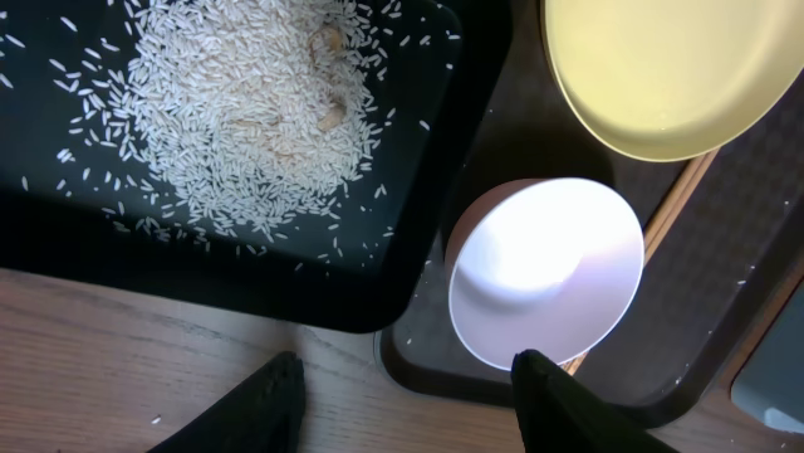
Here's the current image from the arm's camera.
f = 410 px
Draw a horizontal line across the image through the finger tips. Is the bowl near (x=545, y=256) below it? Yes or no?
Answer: No.
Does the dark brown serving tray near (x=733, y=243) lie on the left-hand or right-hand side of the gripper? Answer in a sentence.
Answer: For alignment with the dark brown serving tray near (x=733, y=243), the direction of travel is right.
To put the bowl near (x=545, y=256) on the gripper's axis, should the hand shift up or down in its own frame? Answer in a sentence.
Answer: In the gripper's own frame, the vertical direction toward the bowl near (x=545, y=256) is down.
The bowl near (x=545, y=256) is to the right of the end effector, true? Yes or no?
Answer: Yes
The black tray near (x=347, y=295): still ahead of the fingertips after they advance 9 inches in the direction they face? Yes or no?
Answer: No
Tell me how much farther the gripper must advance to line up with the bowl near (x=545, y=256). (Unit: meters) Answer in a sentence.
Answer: For the fingertips to be even with the bowl near (x=545, y=256), the arm must advance 0.165 meters.
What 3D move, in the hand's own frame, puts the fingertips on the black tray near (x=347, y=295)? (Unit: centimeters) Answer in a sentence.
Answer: Using the gripper's own axes, the move from the fingertips to the black tray near (x=347, y=295) is 3.5 centimeters to the left, 7.4 centimeters down and 13.4 centimeters forward.
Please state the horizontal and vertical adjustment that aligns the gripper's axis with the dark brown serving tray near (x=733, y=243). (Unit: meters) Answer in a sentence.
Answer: Aligning the claw with the dark brown serving tray near (x=733, y=243) in the gripper's own frame takes 0.253 meters to the right and 0.076 meters down.
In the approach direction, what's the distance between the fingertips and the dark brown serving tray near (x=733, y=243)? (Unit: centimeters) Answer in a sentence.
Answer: Only counting the approach direction, the dark brown serving tray near (x=733, y=243) is forward of the fingertip plane by 20.5 centimeters.
